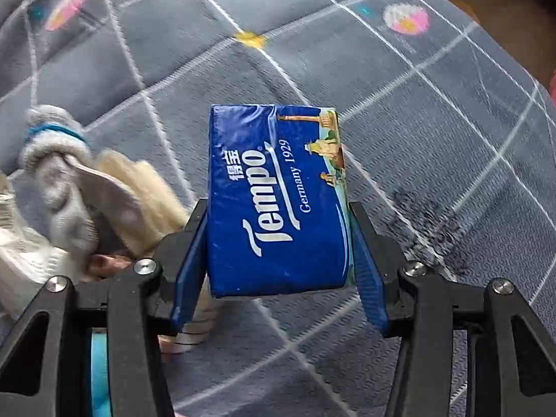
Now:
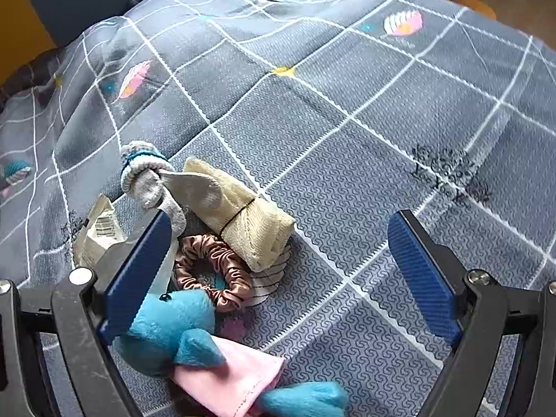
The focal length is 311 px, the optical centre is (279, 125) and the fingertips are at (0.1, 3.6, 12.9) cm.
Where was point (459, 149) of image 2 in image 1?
[446, 205]
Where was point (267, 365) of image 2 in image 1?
out of view
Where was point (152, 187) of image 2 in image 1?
[57, 182]
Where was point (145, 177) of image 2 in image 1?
[50, 165]
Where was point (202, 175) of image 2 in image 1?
[120, 184]
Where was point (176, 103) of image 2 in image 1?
[108, 52]
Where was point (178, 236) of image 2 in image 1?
[84, 254]
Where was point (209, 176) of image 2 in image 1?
[128, 187]
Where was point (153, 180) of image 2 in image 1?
[59, 172]
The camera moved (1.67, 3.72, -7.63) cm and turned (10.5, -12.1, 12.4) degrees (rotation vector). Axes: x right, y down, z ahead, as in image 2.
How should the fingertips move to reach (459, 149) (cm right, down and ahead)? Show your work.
Same point in image 1: (446, 205)
Lens distortion: large, but it mostly cancels out here
Without the rotation = (446, 205) rotated by (-10.5, 12.1, -12.4) degrees = (582, 233)
Parallax in x = 582 - 459 = 123 px
Pixels from centre = 582 - 279 = 303 px
Depth = (focal length * move right - pixels from centre * move ahead) / parallax = (311 * 1.67 - 303 * (-7.63)) / 123 = (519.37 - (-2311.89)) / 123 = 2831.26 / 123 = 23.0 cm
Right of the camera ~ 15.2 cm
Down from the camera ~ 2.0 cm
From the fingertips = (right, down, depth) - fingertips = (15.2, 2.0, 23.0) - (0.1, 3.6, 12.9) = (15.1, -1.6, 10.1) cm
Would the fingertips close on that exact spot? no
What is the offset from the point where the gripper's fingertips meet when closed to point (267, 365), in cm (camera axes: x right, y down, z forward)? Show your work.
Same point in image 1: out of view, so can't triangulate
Depth by eye ~ 13.5 cm
Right of the camera ~ -0.7 cm
Down from the camera ~ 13.3 cm
From the fingertips = (right, down, depth) - fingertips = (-0.7, 13.3, 13.5) - (0.1, 3.6, 12.9) = (-0.8, 9.7, 0.6) cm
Would the fingertips close on that exact spot? no
